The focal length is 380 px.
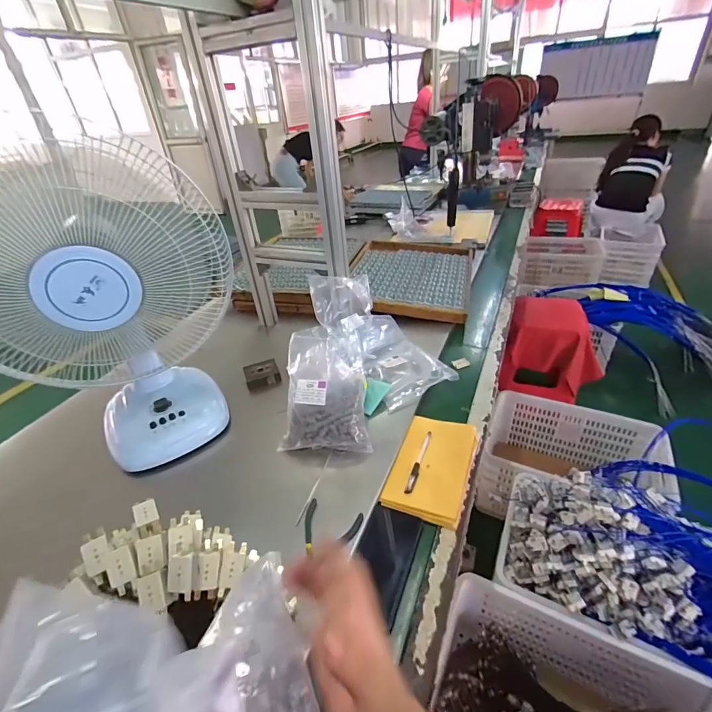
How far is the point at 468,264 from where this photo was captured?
1.34m

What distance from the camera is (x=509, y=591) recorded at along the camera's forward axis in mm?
941

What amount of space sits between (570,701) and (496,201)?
209.1 cm

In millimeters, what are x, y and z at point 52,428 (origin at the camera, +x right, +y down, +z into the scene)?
(-683, 163, 848)

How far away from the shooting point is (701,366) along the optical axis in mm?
1987

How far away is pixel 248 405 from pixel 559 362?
4.388ft

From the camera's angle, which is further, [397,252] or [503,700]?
[397,252]

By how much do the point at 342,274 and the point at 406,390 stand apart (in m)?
0.34

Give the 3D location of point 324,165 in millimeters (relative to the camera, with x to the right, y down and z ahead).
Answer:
(-67, -408, 805)

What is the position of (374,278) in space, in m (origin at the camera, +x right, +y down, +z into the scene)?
(0.060, -0.254, 1.234)

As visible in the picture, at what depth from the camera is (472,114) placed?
6.683 feet

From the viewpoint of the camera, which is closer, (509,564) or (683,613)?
(683,613)

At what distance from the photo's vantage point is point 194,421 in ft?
2.49

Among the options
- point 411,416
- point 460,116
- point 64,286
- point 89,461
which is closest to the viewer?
point 64,286

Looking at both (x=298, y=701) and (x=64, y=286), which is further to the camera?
(x=64, y=286)

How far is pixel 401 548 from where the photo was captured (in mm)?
574

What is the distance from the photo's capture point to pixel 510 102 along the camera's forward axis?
2039 mm

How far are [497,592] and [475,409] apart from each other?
518mm

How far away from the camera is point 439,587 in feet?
1.71

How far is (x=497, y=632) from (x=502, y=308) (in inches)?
35.44

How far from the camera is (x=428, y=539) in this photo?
1.896 feet

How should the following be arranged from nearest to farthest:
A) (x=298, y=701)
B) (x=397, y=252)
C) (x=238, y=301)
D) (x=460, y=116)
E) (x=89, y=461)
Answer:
(x=298, y=701)
(x=89, y=461)
(x=238, y=301)
(x=397, y=252)
(x=460, y=116)

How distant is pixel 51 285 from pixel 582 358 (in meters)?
1.75
